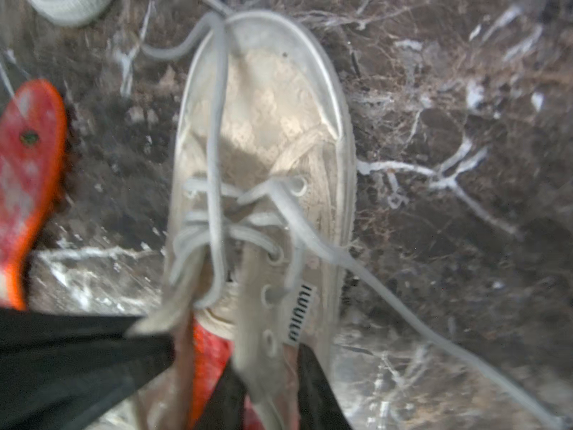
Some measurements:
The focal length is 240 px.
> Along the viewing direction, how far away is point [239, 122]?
5 in
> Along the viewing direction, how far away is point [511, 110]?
6 in
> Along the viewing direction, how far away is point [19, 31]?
8 in
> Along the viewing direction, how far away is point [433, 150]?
6 in
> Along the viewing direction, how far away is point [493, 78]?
6 in
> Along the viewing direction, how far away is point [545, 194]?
6 in
